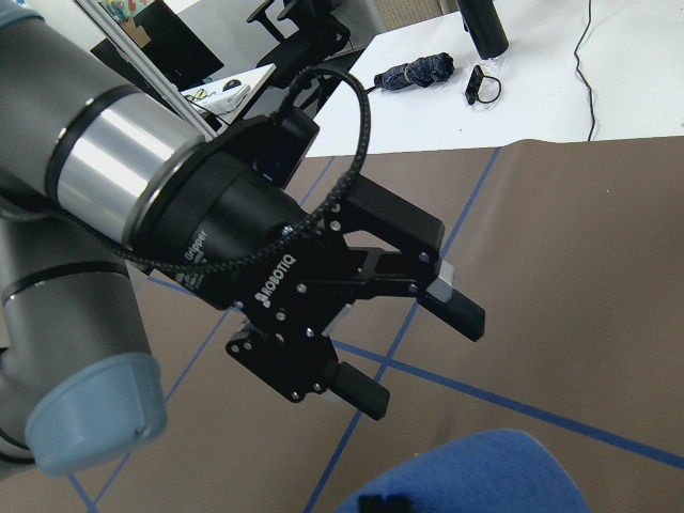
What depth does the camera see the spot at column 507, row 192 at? Around 736 mm
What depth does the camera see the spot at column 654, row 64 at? Around 872 mm
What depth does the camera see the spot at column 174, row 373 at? Around 941 mm
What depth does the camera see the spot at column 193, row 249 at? Around 268 mm
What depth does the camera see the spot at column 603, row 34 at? Around 1002 mm
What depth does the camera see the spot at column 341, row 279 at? Around 276 mm
